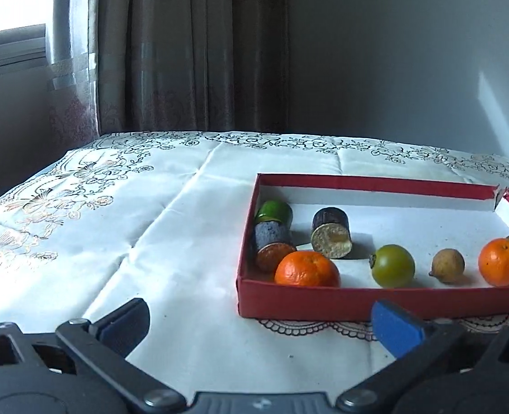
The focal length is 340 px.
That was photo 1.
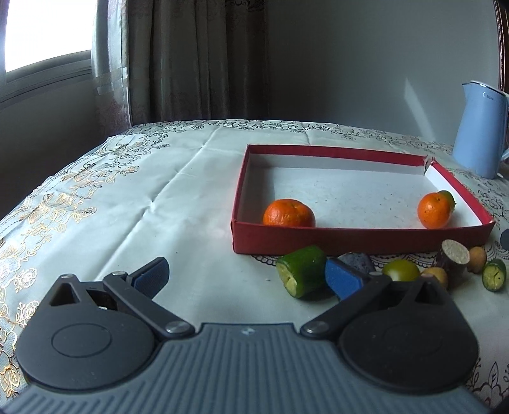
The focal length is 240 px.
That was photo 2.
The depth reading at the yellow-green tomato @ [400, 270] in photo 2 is 14.0 centimeters.
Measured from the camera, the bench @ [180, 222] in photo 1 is 34.0 centimeters away.
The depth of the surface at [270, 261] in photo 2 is 19.3 centimeters.
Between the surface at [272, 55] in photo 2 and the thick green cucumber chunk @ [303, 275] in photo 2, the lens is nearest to the thick green cucumber chunk @ [303, 275] in photo 2.
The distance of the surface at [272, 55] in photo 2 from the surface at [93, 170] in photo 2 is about 114.8 centimeters.
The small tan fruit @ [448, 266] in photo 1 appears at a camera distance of 23.7 centimeters.
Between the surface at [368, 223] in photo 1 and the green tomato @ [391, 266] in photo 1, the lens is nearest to the green tomato @ [391, 266] in photo 1.
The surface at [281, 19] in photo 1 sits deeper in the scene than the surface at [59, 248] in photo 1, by 90.2 centimeters.
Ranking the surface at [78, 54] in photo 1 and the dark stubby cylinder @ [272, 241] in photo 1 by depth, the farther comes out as the surface at [78, 54] in photo 1.
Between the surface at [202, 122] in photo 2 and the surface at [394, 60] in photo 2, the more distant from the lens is the surface at [394, 60] in photo 2.
